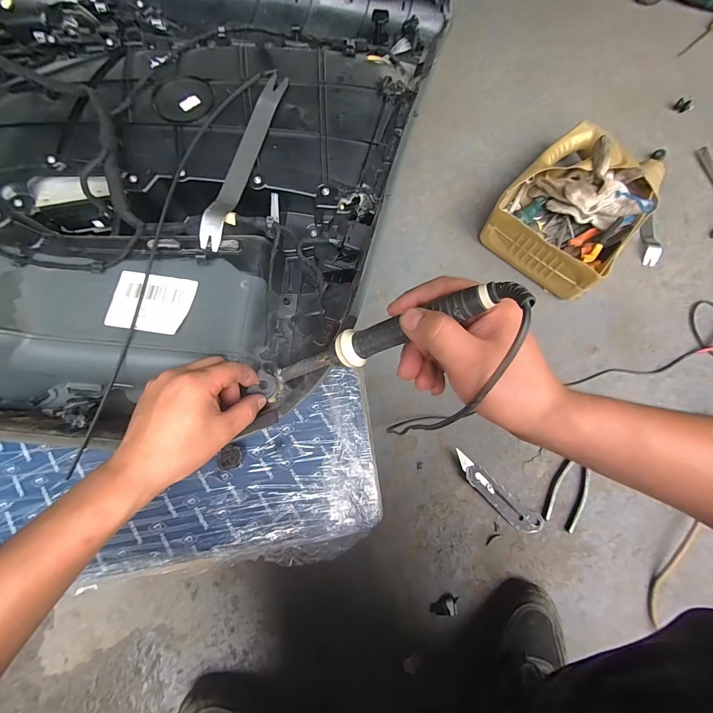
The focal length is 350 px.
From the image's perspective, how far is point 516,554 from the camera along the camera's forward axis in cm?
52.1

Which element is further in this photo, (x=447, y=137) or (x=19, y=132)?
(x=447, y=137)

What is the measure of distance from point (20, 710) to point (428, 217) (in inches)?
38.14

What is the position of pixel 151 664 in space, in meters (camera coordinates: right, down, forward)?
(-0.287, 0.432, 0.485)

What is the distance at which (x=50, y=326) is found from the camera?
1.129ft

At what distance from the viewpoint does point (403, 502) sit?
538mm

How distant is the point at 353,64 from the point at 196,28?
0.214 m

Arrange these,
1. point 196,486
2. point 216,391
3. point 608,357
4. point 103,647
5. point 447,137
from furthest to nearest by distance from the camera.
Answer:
point 447,137 > point 608,357 > point 103,647 > point 196,486 > point 216,391

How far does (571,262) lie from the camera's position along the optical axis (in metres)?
0.544

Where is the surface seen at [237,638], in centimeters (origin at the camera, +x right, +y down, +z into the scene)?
(-17.0, 40.2, 49.2)

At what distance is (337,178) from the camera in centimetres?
39.6

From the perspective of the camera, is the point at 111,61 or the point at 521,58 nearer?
the point at 111,61

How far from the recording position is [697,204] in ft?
2.182

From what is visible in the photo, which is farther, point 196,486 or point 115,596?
point 115,596

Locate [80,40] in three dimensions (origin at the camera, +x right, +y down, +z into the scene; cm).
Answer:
(-34.9, -40.0, 43.7)

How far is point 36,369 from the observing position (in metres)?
0.361

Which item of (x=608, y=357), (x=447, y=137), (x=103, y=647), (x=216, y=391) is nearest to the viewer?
(x=216, y=391)

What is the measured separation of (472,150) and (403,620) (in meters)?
0.839

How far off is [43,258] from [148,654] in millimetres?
539

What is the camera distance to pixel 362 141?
41.1 cm

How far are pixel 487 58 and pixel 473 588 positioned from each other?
1036 mm

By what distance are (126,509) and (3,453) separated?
29.3 cm

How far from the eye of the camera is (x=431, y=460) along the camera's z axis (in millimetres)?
554
